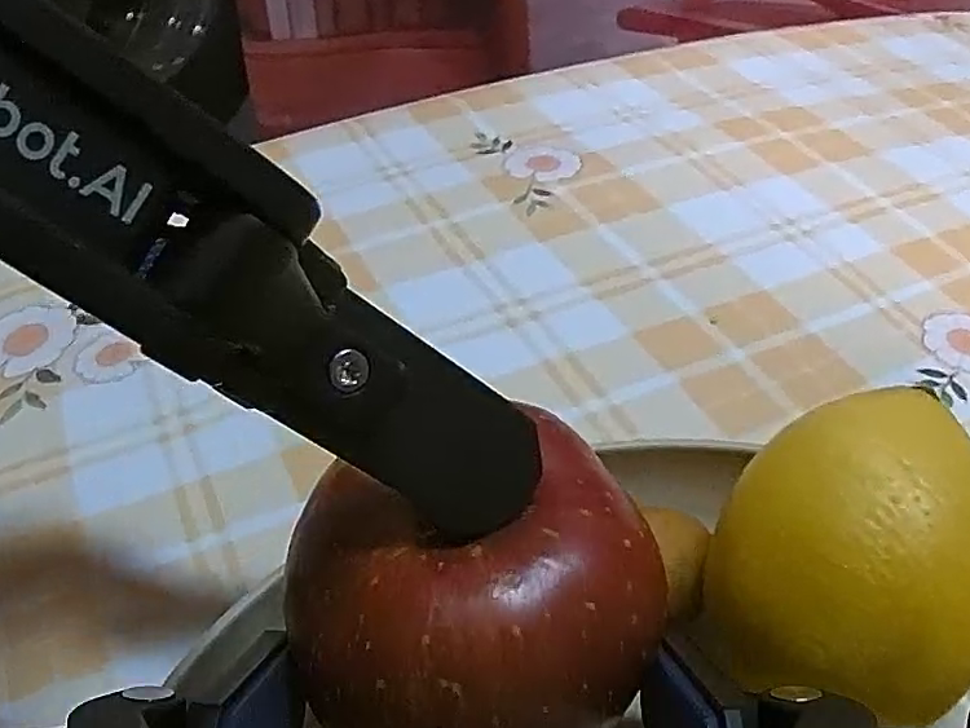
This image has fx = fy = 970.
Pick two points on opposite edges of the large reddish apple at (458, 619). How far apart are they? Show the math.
Physical size ~ 5.1 cm
Edges: (296, 667), (661, 561)
Size in the image = sqrt((661 - 296)**2 + (667 - 561)**2) = 380 px
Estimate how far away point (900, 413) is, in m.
0.154
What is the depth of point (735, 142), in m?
0.361
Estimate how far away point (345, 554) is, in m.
0.123
